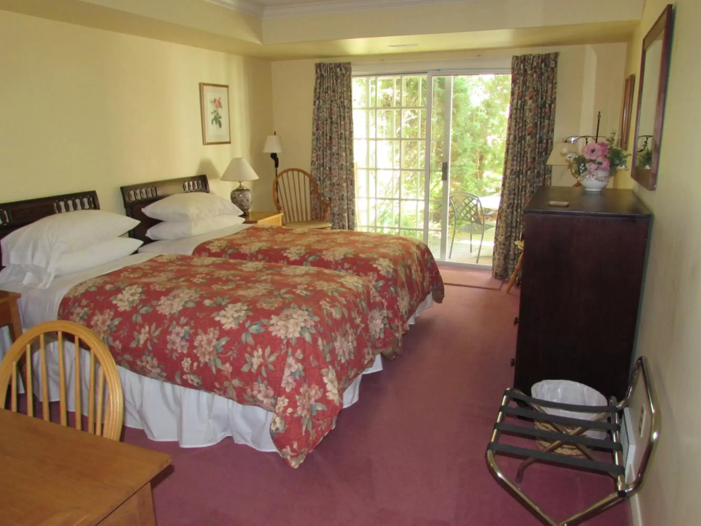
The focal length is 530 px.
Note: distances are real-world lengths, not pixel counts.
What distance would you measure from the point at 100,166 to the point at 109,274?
120 cm

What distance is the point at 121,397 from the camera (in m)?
1.43

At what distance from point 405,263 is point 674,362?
209 centimetres

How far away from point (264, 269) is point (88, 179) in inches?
61.5

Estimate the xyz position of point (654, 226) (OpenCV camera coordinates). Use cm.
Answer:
(133, -16, 233)

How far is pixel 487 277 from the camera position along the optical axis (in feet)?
17.9

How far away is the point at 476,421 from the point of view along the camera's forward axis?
2.82m

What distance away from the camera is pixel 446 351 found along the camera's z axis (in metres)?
3.70

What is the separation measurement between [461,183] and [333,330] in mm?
3517

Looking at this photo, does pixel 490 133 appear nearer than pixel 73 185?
No

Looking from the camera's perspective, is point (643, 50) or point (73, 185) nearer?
point (643, 50)

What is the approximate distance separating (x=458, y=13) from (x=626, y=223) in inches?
97.3

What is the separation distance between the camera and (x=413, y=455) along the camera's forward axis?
99.5 inches

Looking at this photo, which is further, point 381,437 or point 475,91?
point 475,91

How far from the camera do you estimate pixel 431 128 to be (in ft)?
18.1

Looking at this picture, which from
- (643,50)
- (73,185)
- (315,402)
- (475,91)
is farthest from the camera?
(475,91)

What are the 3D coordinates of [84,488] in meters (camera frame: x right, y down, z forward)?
(-0.57, 0.48, 1.11)

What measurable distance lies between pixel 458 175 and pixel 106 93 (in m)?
3.44

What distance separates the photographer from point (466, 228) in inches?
228

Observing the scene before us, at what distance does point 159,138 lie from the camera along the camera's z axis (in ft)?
14.3

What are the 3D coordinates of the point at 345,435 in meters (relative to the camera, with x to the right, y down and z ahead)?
(-0.03, 0.88, 2.69)

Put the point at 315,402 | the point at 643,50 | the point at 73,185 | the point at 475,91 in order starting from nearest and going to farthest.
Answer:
the point at 315,402 → the point at 643,50 → the point at 73,185 → the point at 475,91

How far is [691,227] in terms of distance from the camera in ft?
5.31
